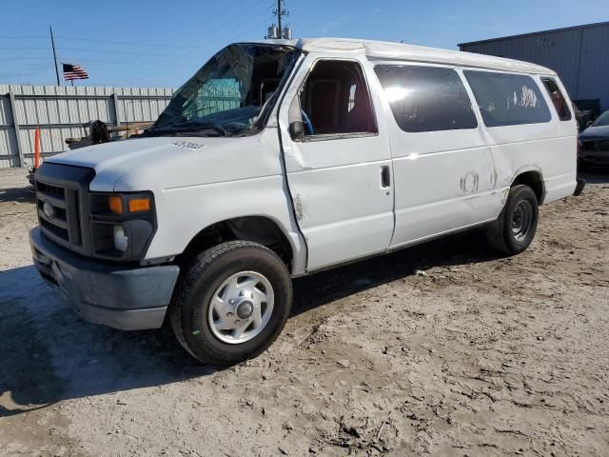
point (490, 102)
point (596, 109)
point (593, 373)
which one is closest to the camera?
point (593, 373)

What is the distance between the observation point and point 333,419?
9.16 ft

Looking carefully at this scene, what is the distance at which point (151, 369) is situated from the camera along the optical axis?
11.1 ft

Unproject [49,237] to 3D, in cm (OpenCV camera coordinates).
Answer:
(-178, 6, 350)

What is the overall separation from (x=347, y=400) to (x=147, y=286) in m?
1.35

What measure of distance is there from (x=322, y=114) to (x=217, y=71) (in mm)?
930

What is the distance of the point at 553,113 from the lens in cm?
576

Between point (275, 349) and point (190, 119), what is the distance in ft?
6.20

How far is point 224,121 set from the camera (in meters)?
3.61

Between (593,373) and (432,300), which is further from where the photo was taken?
(432,300)

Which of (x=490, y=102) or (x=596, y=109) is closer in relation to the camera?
(x=490, y=102)

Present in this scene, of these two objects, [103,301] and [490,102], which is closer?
[103,301]

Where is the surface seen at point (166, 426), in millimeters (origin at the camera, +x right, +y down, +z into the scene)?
(-770, 1098, 2785)

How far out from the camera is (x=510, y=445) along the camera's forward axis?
8.32 feet

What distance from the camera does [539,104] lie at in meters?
5.64

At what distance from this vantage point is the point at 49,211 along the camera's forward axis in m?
3.45

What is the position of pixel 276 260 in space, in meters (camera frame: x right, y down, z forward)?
(-0.19, 0.21, 3.38)

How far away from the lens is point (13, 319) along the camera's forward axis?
13.7 feet

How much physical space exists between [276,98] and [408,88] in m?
1.35

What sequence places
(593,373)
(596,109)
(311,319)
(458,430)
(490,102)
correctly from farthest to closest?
1. (596,109)
2. (490,102)
3. (311,319)
4. (593,373)
5. (458,430)

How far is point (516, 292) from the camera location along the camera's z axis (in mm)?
4578

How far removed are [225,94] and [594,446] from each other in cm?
329

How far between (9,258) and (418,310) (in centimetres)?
478
